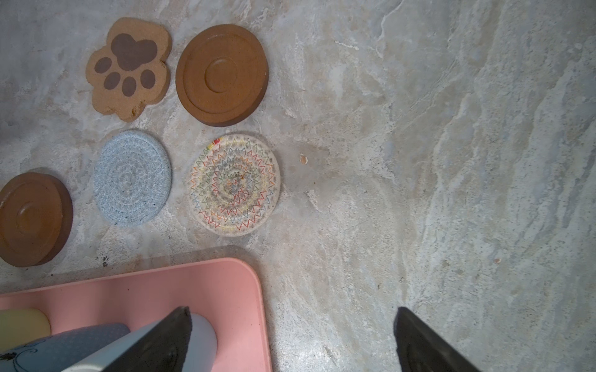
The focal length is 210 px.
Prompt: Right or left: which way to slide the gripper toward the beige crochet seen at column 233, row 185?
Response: Left

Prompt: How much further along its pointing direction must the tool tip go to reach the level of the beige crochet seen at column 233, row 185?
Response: 15.2 centimeters

